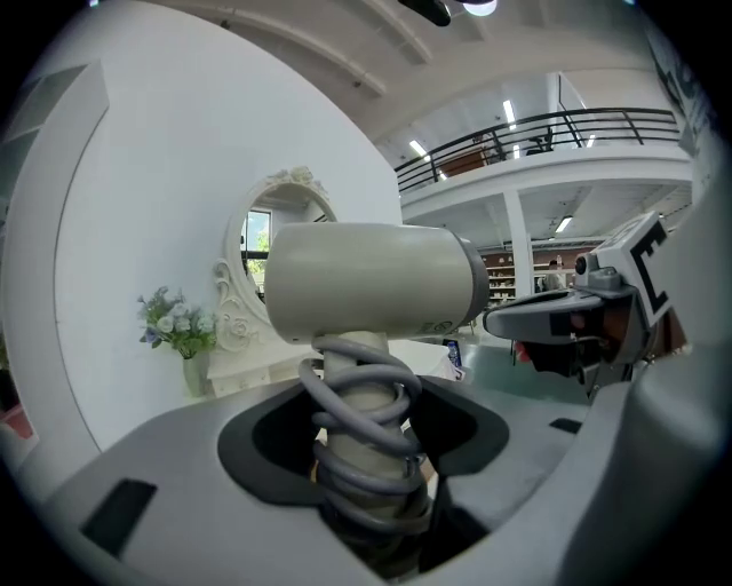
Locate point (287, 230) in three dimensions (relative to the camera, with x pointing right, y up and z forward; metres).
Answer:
(-0.040, 0.032, 0.082)

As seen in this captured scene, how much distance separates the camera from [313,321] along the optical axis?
0.244 feet

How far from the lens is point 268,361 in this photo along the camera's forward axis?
49.9cm

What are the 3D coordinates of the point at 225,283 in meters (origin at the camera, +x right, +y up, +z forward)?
(-0.462, 0.032, 0.480)

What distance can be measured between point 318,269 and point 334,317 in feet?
0.072

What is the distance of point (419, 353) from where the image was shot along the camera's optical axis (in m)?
0.714

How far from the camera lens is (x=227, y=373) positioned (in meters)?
0.390

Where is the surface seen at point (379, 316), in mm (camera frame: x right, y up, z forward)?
(6, -10, 76)

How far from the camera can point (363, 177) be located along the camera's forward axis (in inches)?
38.35

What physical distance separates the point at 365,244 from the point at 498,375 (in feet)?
7.447

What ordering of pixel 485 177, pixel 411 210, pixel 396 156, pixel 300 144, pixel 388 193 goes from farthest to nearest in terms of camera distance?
pixel 396 156
pixel 411 210
pixel 485 177
pixel 388 193
pixel 300 144

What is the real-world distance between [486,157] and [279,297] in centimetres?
359.8

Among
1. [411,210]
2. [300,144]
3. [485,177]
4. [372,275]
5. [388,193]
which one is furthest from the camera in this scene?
[411,210]

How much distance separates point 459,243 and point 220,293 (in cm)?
65.6

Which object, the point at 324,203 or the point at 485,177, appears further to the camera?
the point at 485,177

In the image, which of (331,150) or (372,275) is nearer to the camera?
(372,275)

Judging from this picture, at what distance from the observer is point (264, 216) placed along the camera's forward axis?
0.582m

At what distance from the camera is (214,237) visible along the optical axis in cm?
45.5

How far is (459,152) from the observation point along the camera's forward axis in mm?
2349

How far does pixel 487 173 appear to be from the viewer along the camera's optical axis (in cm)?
190.3

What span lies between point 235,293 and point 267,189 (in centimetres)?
40.8

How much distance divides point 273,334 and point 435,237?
659 mm

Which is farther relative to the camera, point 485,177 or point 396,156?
point 396,156
